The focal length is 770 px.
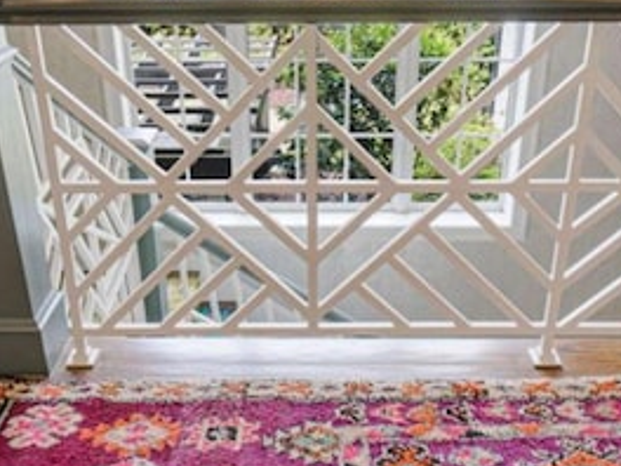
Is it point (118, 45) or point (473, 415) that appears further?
point (118, 45)

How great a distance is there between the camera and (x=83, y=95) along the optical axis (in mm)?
4113

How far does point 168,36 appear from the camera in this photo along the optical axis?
13.7 feet

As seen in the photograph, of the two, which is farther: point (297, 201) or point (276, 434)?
point (297, 201)

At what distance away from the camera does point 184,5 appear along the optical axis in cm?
149

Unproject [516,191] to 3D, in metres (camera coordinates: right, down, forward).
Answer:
(0.46, -0.09, 1.74)

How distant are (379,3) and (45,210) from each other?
3.73ft

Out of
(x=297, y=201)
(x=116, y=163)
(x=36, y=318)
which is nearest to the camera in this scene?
(x=36, y=318)

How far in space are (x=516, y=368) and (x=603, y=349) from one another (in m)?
0.25

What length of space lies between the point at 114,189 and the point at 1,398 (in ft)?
1.83

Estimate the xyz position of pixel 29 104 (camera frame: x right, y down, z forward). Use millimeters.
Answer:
(-1166, -532, 3206)

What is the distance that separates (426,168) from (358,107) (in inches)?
21.6

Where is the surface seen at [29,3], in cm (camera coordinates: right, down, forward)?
(-57, -46, 156)

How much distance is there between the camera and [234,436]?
5.54 ft

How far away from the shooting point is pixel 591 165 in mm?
4163

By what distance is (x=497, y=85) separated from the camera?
166cm

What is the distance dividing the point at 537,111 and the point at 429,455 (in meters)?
0.78

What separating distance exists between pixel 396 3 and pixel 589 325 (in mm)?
962

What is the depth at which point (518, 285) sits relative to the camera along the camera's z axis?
14.7 ft

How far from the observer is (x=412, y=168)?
4254 millimetres

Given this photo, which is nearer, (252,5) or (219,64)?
(252,5)

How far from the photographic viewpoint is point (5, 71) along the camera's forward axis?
167 centimetres

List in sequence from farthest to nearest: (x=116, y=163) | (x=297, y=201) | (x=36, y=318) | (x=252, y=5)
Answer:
(x=297, y=201), (x=116, y=163), (x=36, y=318), (x=252, y=5)
